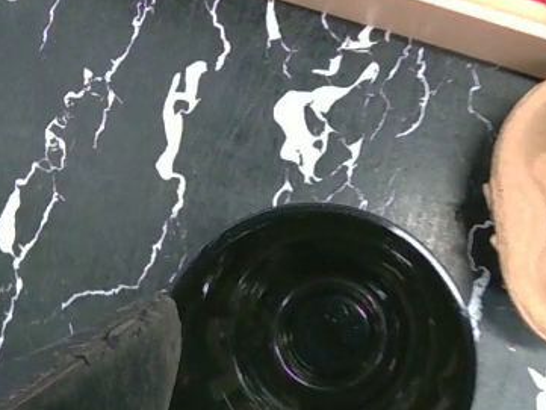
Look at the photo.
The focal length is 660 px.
Comparing the point at (x=239, y=288) with the point at (x=268, y=115), the nearer to the camera is the point at (x=239, y=288).
distance from the point at (x=387, y=149) to the point at (x=148, y=336) is roughly 16.7 centimetres
The point at (x=148, y=336) is at a depth of 13.5 centimetres.
